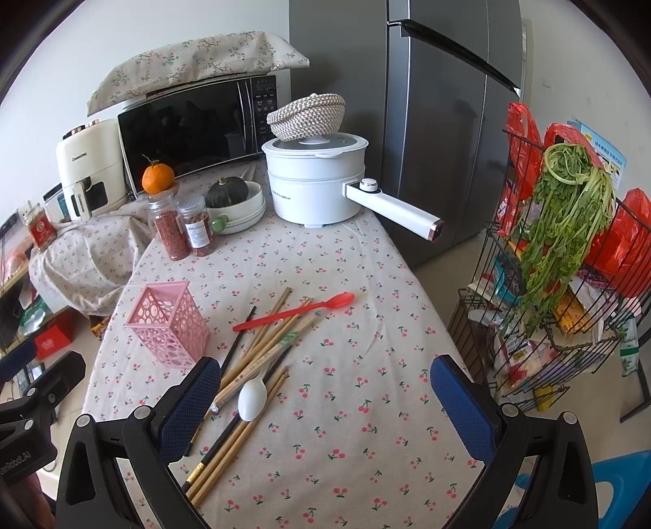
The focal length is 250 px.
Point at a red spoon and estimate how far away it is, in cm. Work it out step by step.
Pixel: (344, 298)
Endpoints: (236, 331), (354, 296)
Span in pixels = √((354 - 236)² + (331 - 296)²) = 123 px
True span ≈ 18.5 cm
Distance = focal length · true span / span in pixels = 250 · 18.5 / 123 = 37.6 cm
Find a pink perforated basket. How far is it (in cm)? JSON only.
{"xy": [152, 315], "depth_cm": 28.7}
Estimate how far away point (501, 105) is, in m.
0.60
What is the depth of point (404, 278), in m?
0.43
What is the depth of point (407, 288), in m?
0.41
